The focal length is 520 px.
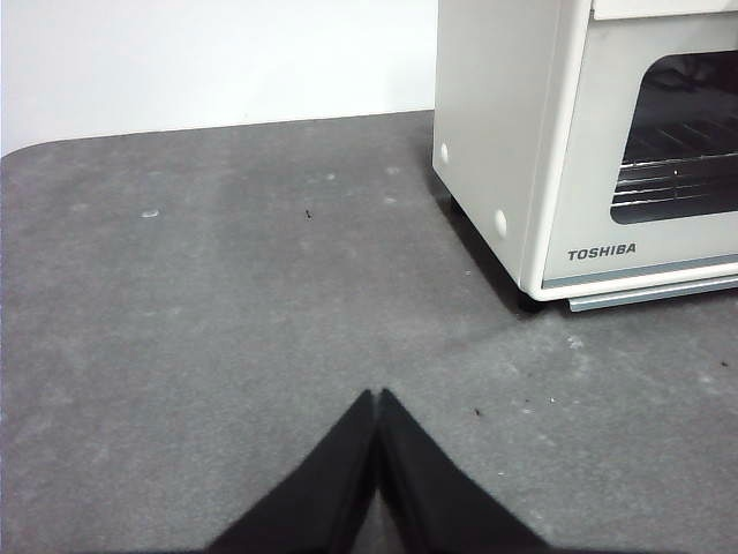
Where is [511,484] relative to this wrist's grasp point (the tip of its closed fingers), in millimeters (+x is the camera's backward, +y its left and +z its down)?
(-114, -59, 63)

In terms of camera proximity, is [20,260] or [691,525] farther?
[20,260]

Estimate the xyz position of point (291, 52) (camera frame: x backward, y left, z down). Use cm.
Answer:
(-63.7, 10.5, -27.3)

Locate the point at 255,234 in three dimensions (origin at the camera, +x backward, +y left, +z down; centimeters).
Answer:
(-43.7, 10.2, -3.6)

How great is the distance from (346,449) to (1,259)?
0.44m

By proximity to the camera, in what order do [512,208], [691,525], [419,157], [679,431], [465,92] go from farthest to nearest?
[419,157] → [465,92] → [512,208] → [679,431] → [691,525]

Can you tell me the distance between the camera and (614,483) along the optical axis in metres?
0.24

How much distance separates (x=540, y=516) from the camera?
8.84 inches

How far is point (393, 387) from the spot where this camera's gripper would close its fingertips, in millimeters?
168

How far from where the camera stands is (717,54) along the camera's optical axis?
24.4cm

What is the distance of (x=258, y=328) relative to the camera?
0.33 meters

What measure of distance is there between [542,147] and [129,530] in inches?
10.13

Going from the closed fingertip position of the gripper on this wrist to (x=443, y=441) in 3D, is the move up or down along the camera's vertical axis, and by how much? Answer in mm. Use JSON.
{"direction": "down", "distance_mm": 51}

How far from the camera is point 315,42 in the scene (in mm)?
636

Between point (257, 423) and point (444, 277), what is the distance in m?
0.17

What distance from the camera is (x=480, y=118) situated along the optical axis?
33.6cm

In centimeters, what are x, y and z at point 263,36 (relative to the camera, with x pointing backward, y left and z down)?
(-62.2, 13.5, -28.6)

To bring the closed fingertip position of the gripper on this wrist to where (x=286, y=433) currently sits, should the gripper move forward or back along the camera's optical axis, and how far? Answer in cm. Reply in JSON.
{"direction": "forward", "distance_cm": 14.1}

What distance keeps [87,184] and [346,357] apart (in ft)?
1.26

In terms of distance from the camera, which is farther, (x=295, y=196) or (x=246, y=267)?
(x=295, y=196)

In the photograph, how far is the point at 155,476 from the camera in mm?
246

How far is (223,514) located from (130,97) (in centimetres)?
56.5

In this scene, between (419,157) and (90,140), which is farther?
(90,140)

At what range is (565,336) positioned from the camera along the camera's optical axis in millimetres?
319

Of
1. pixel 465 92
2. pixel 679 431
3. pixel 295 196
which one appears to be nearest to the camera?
pixel 679 431

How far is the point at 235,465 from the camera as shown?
249mm

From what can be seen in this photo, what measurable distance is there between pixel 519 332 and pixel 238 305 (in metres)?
0.18
